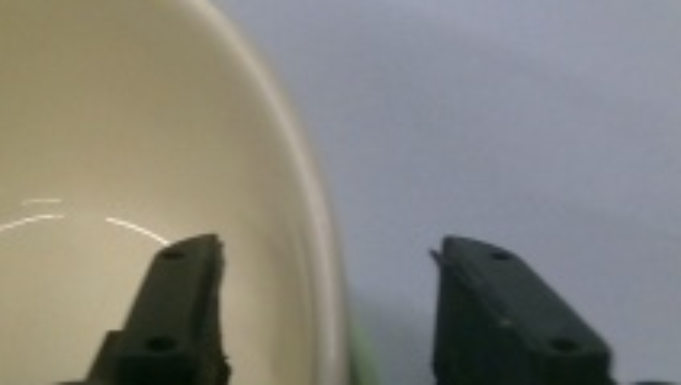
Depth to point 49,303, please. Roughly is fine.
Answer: Measured from the camera, point 49,303 is 12 centimetres away.
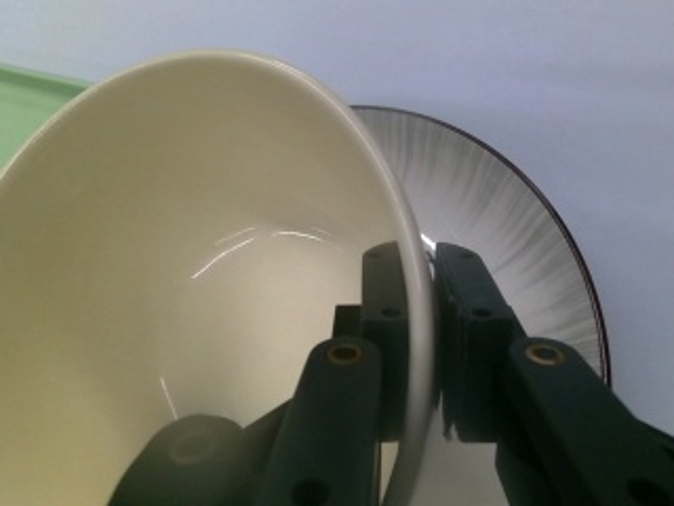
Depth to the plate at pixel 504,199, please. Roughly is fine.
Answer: Measured from the camera, the plate at pixel 504,199 is 15 centimetres away.
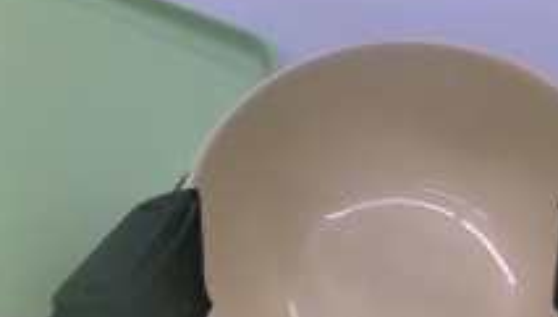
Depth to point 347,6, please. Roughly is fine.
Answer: Measured from the camera, point 347,6 is 32 centimetres away.
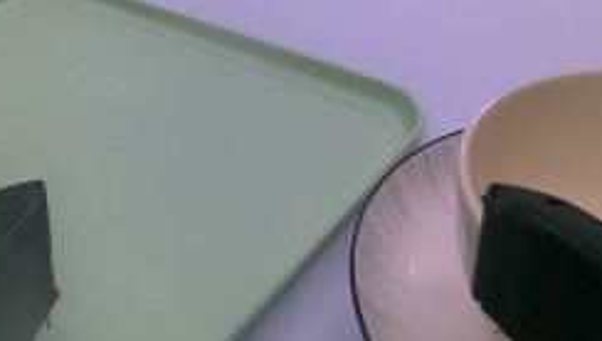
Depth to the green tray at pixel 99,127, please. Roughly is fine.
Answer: Measured from the camera, the green tray at pixel 99,127 is 30 centimetres away.
